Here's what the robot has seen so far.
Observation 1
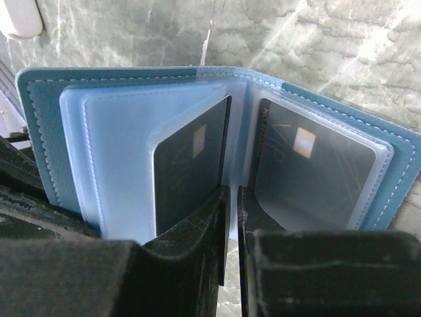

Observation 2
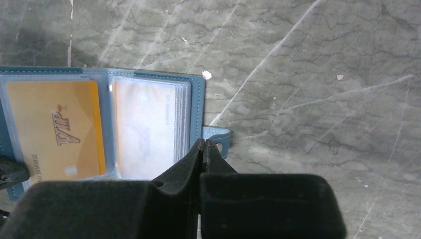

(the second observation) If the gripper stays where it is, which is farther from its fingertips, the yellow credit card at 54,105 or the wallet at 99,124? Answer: The yellow credit card
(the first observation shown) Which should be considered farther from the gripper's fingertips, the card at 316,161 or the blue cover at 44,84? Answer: The blue cover
